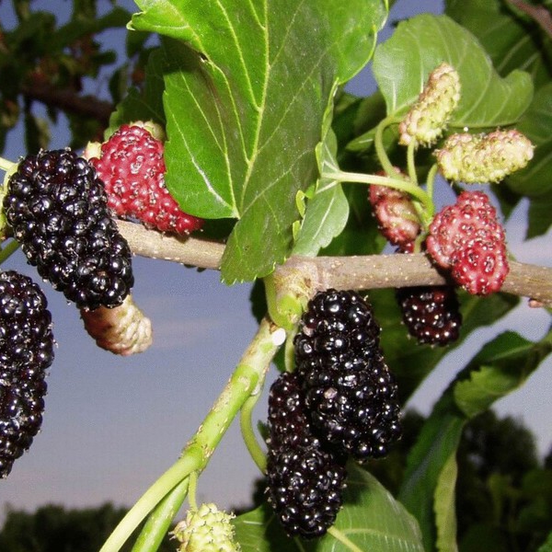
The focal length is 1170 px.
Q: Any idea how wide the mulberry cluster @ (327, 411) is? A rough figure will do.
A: 0.02 m.
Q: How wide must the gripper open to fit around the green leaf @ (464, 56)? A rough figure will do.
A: 0.02 m.
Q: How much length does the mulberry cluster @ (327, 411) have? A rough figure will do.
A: 0.03 m.
